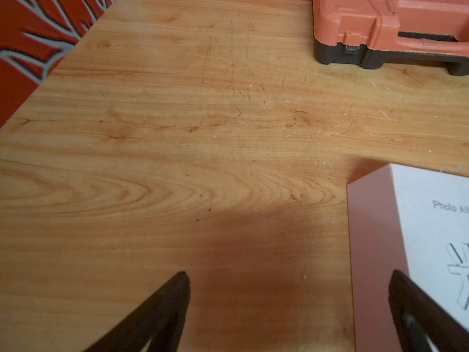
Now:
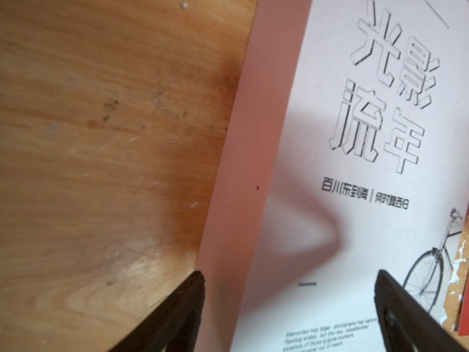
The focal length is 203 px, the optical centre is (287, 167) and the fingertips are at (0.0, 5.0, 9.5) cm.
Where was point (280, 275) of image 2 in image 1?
out of view
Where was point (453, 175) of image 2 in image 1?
out of view
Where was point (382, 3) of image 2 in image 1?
[457, 240]
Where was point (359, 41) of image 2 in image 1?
[458, 284]
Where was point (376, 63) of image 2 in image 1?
out of view
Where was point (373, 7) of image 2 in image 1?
[452, 248]
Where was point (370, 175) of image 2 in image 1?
out of view
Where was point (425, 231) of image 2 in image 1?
out of view
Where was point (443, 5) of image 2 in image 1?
out of view
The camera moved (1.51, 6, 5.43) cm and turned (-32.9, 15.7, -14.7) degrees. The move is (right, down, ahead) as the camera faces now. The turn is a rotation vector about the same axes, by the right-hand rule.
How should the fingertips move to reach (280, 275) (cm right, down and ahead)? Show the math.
In image 1: out of view, so can't triangulate
Depth ≈ 10.9 cm
Right of the camera ≈ -0.4 cm
Down from the camera ≈ 5.5 cm
Offset = (right, down, depth) - fingertips = (-0.4, 5.5, 10.9) - (0.0, 5.0, 9.5) = (-0.4, 0.5, 1.4) cm
Would the fingertips close on that exact spot? maybe
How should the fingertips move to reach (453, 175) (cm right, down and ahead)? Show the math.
In image 1: out of view, so can't triangulate
Depth ≈ 13.8 cm
Right of the camera = (x - centre x) * depth / focal length = (453 - 287) * 13.8 / 203 = 11.3 cm
Down from the camera = (y - centre y) * depth / focal length = (175 - 167) * 13.8 / 203 = 0.5 cm
Offset = (right, down, depth) - fingertips = (11.3, 0.5, 13.8) - (0.0, 5.0, 9.5) = (11.3, -4.5, 4.3) cm
Would the fingertips close on that exact spot? no
